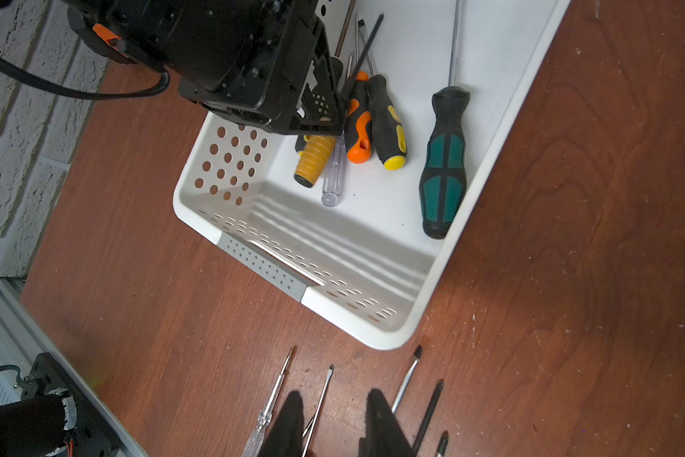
Is the screwdriver at 388,128 less than 400 millimetres away from the gripper tips or not?
[A] Yes [B] No
[A]
How far would my fingertips travel in a straight line to get to the white bin at 351,257?
[A] 160 millimetres [B] 1623 millimetres [C] 346 millimetres [D] 749 millimetres
[A]
